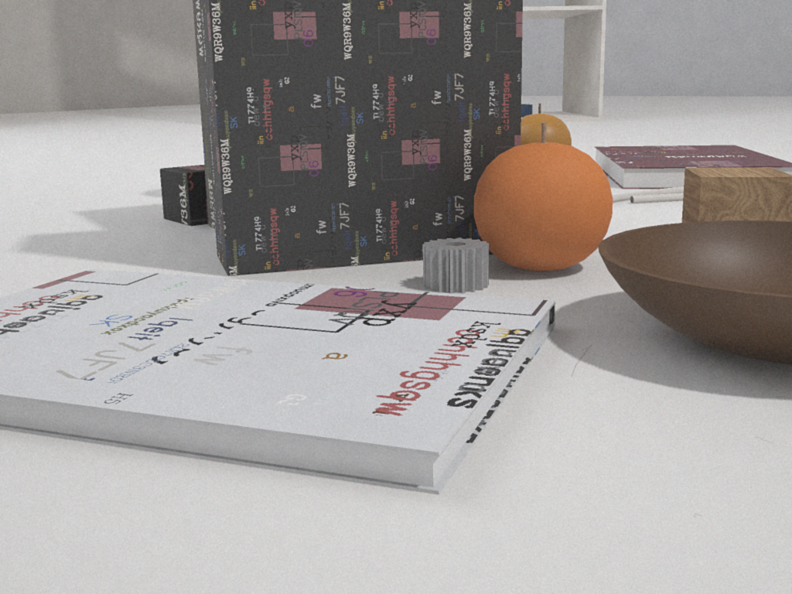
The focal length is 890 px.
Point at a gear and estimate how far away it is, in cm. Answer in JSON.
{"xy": [455, 265], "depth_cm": 42.7}
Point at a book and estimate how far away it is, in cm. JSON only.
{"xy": [266, 370], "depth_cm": 28.6}
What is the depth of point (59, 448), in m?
0.259
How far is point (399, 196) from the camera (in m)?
0.492
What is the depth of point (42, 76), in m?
2.866
